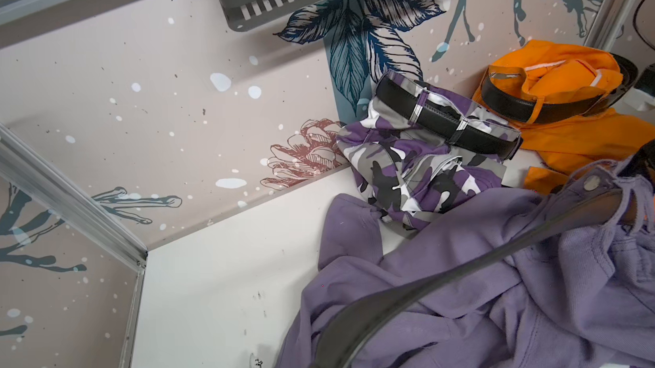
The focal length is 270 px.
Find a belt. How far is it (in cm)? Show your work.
Position in the image: (439, 118)
Edge pixels: (376, 89), (513, 154)
Span in the image = √((513 - 376)² + (154 - 89)²) = 152 px
True span ≈ 27.5 cm
Depth = focal length × true span / span in the image = 270 × 27.5 / 152 = 48.8 cm
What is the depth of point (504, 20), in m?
0.575
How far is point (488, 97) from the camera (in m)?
0.532
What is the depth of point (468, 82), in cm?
64.7
